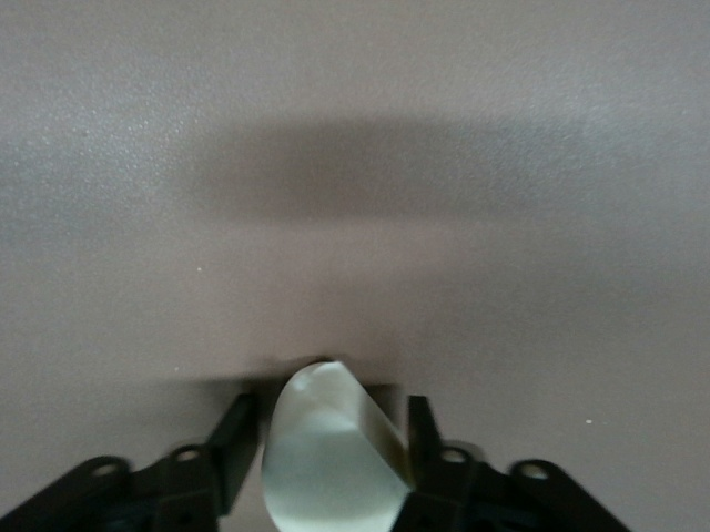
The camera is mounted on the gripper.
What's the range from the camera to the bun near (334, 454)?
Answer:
12.1 centimetres
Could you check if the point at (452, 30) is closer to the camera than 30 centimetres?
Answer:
yes
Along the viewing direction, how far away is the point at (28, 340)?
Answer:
13.4 centimetres
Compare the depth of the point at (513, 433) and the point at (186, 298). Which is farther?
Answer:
the point at (513, 433)
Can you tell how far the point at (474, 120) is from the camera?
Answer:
13.6 centimetres
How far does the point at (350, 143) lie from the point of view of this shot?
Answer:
13.3 centimetres
